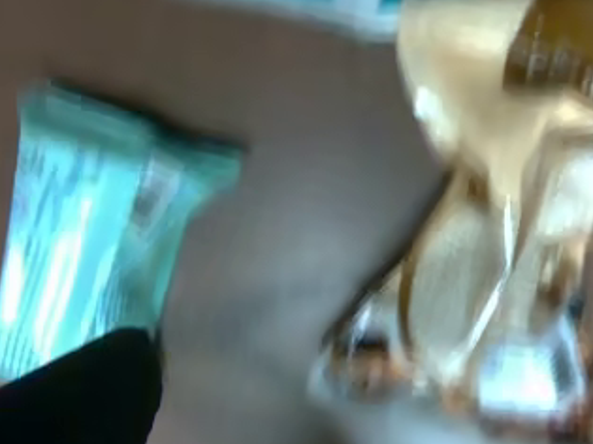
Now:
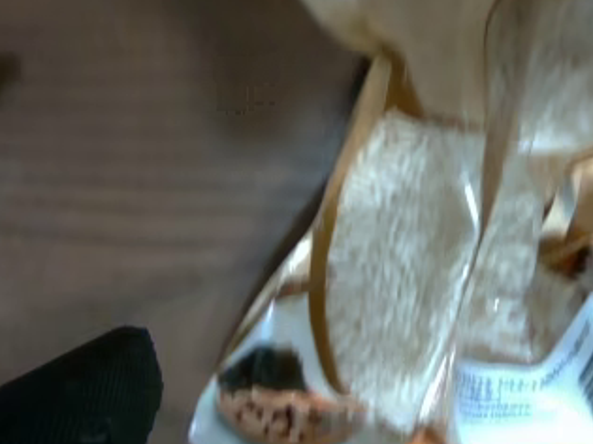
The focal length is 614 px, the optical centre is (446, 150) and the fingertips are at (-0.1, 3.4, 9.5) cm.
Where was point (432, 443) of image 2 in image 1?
[458, 396]
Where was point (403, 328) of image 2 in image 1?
[455, 324]
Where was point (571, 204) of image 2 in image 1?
[555, 264]
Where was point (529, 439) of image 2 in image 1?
[519, 391]
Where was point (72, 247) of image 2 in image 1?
[248, 258]
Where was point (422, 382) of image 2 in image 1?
[460, 358]
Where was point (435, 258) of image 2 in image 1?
[479, 287]
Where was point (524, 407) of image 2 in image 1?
[520, 371]
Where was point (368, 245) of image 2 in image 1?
[439, 277]
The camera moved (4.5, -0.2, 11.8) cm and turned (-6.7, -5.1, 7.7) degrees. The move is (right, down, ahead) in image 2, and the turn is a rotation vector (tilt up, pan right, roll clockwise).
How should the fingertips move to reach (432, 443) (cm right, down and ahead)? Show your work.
Same point in image 1: (458, 396)
Lens distortion: small
Corrected for the turn = (458, 396) rotated by (6.7, 5.1, -7.7) degrees = (539, 311)
Shift in y = 311 − 443 = -132 px
Pixels from centre = 311 − 150 = 161 px
Depth = (focal length × move down − pixels from centre × move ahead) ÷ shift = (614 × (-0.2) − 161 × 11.8) ÷ (-132) = (-122.8 − 1899.8) ÷ (-132) = -2022.6 ÷ (-132) = 15.3 cm
Right of the camera = (x − centre x) × depth ÷ focal length = (432 − 446) × 15.3 ÷ 614 = -0.3 cm
Down from the camera = (y − centre y) × depth ÷ focal length = (443 − 150) × 15.3 ÷ 614 = 7.3 cm
Offset = (right, down, depth) − fingertips = (-0.3, 7.3, 15.3) − (-0.1, 3.4, 9.5) = (-0.2, 3.9, 5.8) cm
Between the fingers? no
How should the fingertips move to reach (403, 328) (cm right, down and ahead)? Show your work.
Same point in image 1: (455, 324)
Lens distortion: small
Corrected for the turn = (455, 324) rotated by (6.7, 5.1, -7.7) degrees = (527, 243)
Shift in x = 527 − 403 = 124 px
Pixels from centre = 527 − 446 = 81 px
Depth = (focal length × move right − pixels from centre × move ahead) ÷ shift = (614 × 4.5 − 81 × 11.8) ÷ 124 = (2763 − 955.8) ÷ 124 = 1807.2 ÷ 124 = 14.6 cm
Right of the camera = (x − centre x) × depth ÷ focal length = (403 − 446) × 14.6 ÷ 614 = -1.0 cm
Down from the camera = (y − centre y) × depth ÷ focal length = (328 − 150) × 14.6 ÷ 614 = 4.2 cm
Offset = (right, down, depth) − fingertips = (-1.0, 4.2, 14.6) − (-0.1, 3.4, 9.5) = (-0.9, 0.8, 5.1) cm
Between the fingers? no
